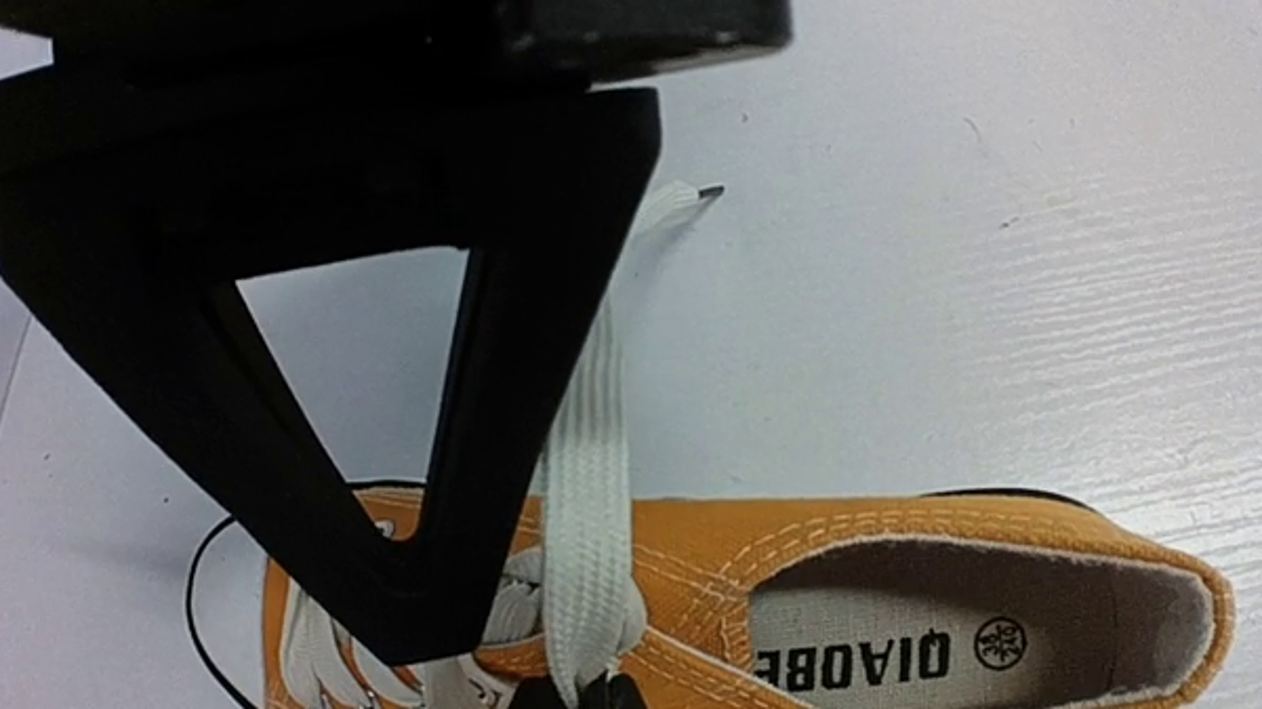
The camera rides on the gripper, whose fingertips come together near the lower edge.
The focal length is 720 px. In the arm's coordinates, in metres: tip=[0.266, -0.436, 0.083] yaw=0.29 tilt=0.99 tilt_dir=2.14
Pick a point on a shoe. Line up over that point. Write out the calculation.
Shoe: pixel (842, 661)
Where the gripper would land: (584, 696)
Offset right in the picture ≈ 0.032 m
Offset up in the picture ≈ 0.004 m
Picture right, in the arm's axes = (cos(yaw), sin(yaw)) = (cos(0.29), sin(0.29)) = (0.958, 0.286)
Picture up, in the arm's axes = (-sin(yaw), cos(yaw)) = (-0.286, 0.958)
Move = offset right * picture right + offset up * picture up = 0.032 * (0.958, 0.286) + 0.004 * (-0.286, 0.958) = (0.030, 0.013) m
Target = tip + move = (0.266, -0.436) + (0.030, 0.013) = (0.296, -0.423) m
Distance to move = sqrt(0.030^2 + 0.013^2) = 0.033 m
Lined up already (within 0.02 m)? 0.033 >= 0.02, so no
